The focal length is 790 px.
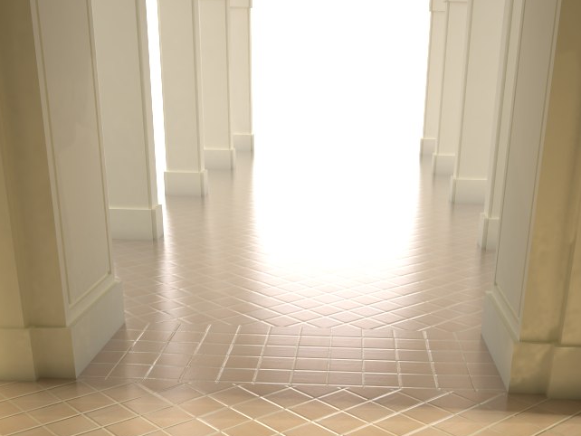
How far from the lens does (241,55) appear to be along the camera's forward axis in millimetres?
22440

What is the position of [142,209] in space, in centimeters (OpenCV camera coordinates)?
(-207, -10, 1151)

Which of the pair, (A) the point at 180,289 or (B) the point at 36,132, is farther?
(A) the point at 180,289

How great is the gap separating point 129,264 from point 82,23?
12.3 feet

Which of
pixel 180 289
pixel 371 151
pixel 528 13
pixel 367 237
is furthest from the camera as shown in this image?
pixel 371 151

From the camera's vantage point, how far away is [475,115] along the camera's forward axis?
48.2ft

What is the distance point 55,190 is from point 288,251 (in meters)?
5.05

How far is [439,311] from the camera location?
829cm

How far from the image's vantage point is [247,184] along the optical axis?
16746mm

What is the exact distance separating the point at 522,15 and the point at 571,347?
9.20 feet

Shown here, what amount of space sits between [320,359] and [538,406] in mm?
1925

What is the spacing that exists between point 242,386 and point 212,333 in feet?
4.48

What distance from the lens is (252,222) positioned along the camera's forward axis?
12860 mm

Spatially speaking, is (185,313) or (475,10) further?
(475,10)

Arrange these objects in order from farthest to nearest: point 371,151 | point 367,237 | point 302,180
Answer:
1. point 371,151
2. point 302,180
3. point 367,237

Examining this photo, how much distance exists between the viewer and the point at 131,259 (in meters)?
10.4

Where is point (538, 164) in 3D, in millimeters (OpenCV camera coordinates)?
(1813, -386, 5940)

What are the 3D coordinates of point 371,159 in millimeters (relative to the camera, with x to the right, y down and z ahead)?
(2107, -1468, 21299)

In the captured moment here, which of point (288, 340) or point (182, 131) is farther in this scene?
point (182, 131)

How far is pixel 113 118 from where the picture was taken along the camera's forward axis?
11.3 m

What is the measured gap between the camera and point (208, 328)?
7.68 m

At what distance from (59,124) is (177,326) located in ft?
7.48

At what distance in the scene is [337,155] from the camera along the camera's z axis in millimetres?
22170
